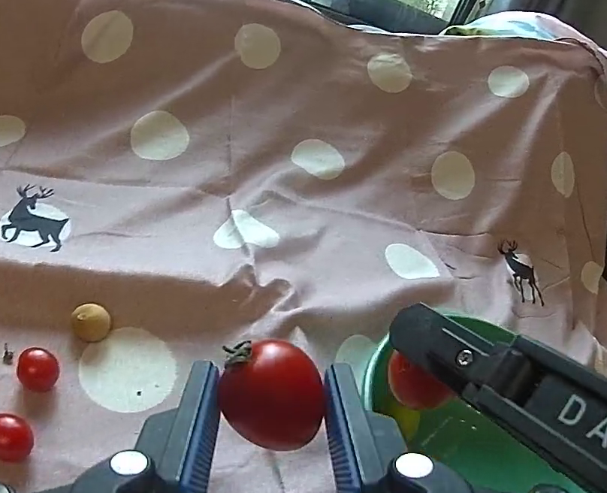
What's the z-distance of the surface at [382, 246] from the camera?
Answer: 20.0 inches
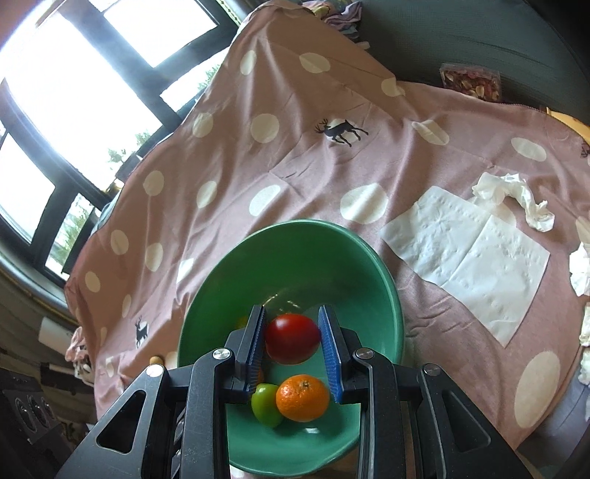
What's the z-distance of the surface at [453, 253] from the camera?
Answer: 7.1 inches
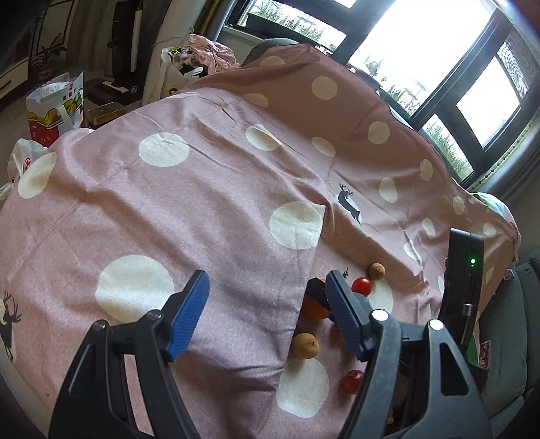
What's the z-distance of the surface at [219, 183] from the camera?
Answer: 9.4 inches
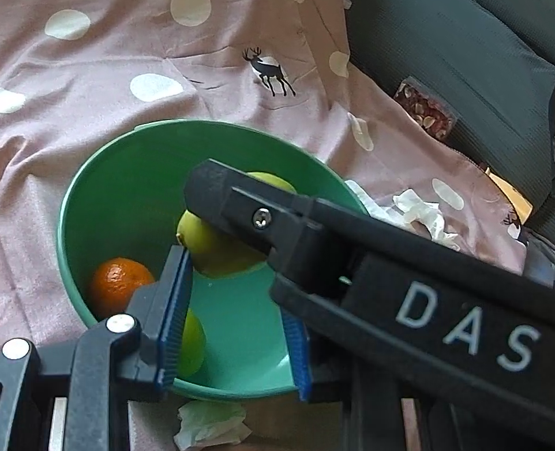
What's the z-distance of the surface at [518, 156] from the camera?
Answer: 21.1 inches
